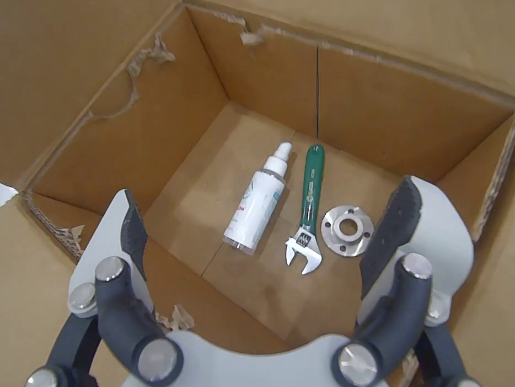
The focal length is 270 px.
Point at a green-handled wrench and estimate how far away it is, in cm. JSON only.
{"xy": [307, 214], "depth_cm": 30.2}
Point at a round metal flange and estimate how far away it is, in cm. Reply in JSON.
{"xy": [347, 229], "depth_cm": 29.0}
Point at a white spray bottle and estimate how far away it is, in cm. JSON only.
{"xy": [257, 210], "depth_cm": 28.7}
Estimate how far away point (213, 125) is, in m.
0.38
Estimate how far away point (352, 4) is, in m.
0.18
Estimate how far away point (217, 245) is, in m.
0.32
